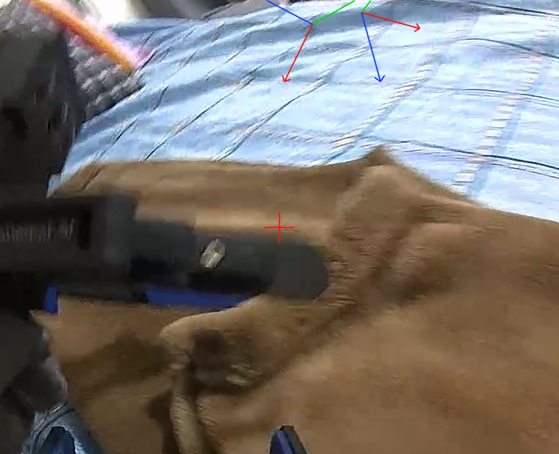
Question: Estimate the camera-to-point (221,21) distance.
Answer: I'd estimate 36.3 inches.

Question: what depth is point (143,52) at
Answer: Close to 39.4 inches.

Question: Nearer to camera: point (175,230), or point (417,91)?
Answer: It looks like point (175,230) is nearer.

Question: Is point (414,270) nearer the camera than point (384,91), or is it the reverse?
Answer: Point (414,270) is the nearer one.

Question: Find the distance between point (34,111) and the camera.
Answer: I'd say 5.8 inches.

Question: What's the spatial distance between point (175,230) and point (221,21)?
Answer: Around 36.5 inches.

